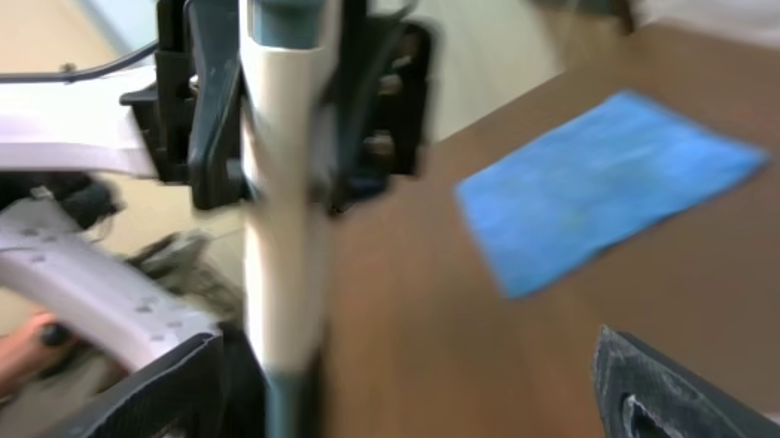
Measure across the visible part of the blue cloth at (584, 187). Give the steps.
Physical size ≈ 31.7 cm
Endpoints: (480, 244), (699, 126)
Size in the image = √((699 - 480)² + (244 - 126)²) = 249 px
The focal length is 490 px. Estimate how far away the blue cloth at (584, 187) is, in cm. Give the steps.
Distance from the camera = focal length · physical size / size in the image = 490 · 31.7 / 249 = 62.4 cm
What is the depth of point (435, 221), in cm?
76.5
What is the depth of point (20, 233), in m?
0.368
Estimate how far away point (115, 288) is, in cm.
40.1
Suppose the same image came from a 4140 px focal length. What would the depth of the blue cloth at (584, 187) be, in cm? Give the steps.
Distance from the camera = focal length · physical size / size in the image = 4140 · 31.7 / 249 = 527.1 cm
